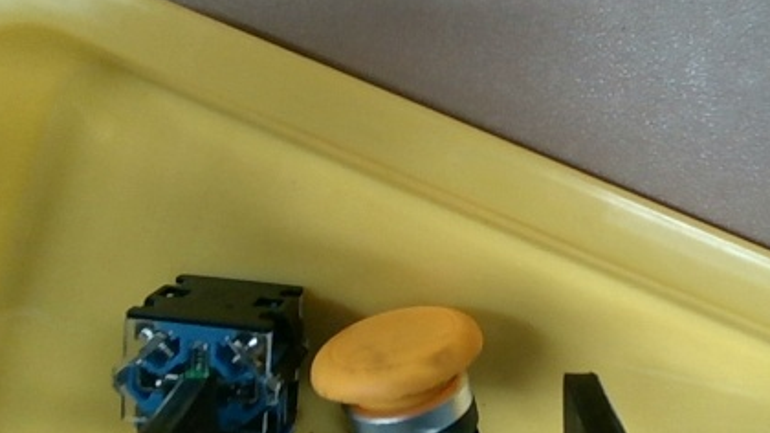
Is the yellow tray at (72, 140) positioned less than 2 inches from the arm's fingertips?
A. No
B. Yes
Answer: A
Based on the hand-eye camera, up or down to aim at the yellow button at (393, 358)?
A. down
B. up
Answer: B
